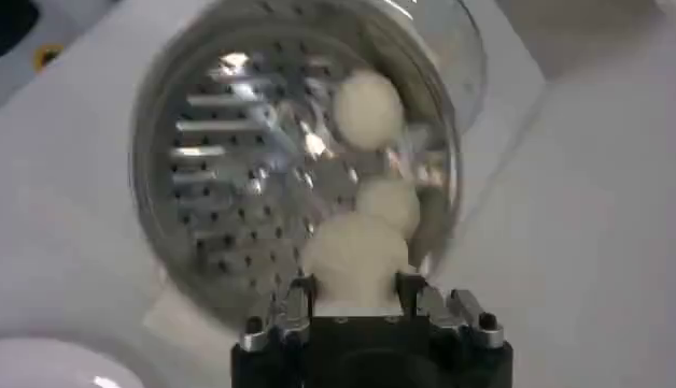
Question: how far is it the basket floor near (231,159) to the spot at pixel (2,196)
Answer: ~0.265 meters

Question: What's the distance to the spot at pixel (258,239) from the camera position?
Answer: ~0.343 meters

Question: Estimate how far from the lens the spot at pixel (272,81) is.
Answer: ~0.348 meters

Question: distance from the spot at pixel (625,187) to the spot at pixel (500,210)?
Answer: ~0.182 meters

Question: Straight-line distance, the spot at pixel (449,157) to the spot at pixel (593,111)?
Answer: ~0.422 meters

